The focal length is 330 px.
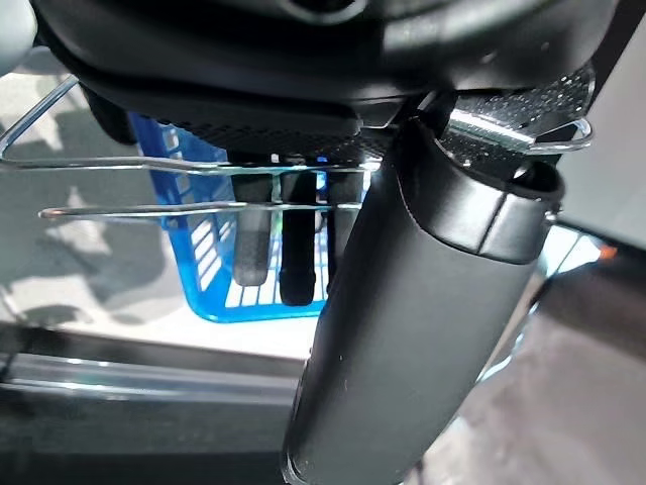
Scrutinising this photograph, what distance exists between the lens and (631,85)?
0.567 metres

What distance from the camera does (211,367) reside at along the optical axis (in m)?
0.704

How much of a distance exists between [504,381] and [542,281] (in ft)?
0.907

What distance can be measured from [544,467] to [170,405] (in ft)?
2.552

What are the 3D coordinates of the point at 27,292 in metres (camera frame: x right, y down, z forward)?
(-0.557, 0.095, 0.600)

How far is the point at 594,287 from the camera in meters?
0.739

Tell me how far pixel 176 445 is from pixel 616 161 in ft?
3.152

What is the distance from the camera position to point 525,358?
0.851 meters

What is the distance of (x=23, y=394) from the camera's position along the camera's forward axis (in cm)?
50.9

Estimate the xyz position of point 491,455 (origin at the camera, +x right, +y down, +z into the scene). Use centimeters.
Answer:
(42.1, 56.9, 87.4)

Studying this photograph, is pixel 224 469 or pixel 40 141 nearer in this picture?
pixel 40 141

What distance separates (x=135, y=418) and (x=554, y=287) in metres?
0.952

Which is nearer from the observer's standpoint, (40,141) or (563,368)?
(40,141)

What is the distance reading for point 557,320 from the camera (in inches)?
31.49

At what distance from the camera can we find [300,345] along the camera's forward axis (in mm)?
846

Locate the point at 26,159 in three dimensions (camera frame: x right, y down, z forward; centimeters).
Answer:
(-48.7, -13.0, 52.1)

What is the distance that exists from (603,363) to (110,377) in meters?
0.976

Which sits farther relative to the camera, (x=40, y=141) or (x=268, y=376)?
(x=268, y=376)

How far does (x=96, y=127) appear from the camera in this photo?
0.536m

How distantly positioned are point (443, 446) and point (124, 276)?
94.8 centimetres

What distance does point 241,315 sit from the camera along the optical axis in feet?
1.245
